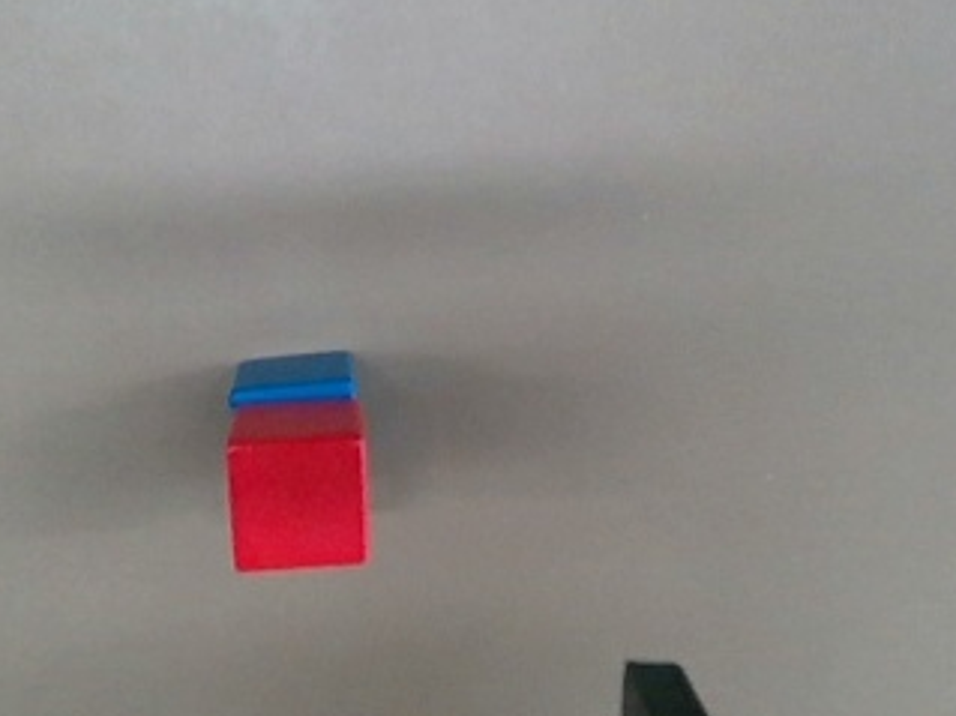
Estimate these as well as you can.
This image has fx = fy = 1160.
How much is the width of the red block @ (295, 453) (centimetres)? 4.9 centimetres wide.
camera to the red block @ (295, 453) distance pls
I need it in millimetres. 411 millimetres from the camera.
